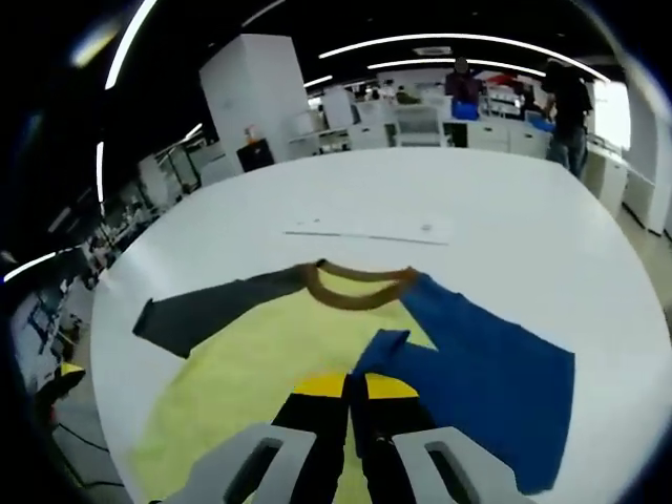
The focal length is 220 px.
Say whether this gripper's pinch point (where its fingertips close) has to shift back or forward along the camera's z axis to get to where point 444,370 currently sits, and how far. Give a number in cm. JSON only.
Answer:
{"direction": "forward", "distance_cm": 3.4}

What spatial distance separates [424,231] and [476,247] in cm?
8.4

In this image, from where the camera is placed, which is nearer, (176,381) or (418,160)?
(176,381)

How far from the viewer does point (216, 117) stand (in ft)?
6.948

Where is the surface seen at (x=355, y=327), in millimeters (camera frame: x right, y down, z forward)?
(6, 59, 221)

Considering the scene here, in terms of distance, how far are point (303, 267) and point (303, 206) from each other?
0.233 meters

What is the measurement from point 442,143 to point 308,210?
5.966ft

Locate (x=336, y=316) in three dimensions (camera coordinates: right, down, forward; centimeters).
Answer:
(-1.4, 5.1, 23.7)

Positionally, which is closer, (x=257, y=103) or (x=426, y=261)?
(x=426, y=261)

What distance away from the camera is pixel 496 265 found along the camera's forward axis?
240 mm

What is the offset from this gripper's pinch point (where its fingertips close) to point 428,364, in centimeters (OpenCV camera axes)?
(5.7, 2.7, 4.3)

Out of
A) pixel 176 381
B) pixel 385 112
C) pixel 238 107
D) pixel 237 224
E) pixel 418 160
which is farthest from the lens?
pixel 238 107

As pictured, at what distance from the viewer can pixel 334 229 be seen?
15.02 inches

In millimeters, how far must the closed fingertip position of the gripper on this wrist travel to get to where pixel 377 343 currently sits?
14

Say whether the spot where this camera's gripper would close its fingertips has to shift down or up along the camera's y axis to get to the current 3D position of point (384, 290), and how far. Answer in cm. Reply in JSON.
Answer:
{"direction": "up", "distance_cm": 3.2}

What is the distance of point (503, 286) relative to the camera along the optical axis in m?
0.214

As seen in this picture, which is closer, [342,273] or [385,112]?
[342,273]

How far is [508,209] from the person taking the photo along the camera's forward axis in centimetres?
32.4

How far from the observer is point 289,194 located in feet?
1.950

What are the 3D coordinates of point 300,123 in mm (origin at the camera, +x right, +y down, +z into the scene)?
(-544, -1647, 2075)

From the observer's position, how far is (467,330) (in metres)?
0.186

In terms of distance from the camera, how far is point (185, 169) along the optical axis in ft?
12.579

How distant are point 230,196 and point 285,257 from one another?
2.220 feet

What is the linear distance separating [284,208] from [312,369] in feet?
1.402

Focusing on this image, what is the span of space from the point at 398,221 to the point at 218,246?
1.320 feet

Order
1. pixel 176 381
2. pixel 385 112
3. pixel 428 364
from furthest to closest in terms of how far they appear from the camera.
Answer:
pixel 385 112
pixel 176 381
pixel 428 364

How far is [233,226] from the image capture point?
527 mm
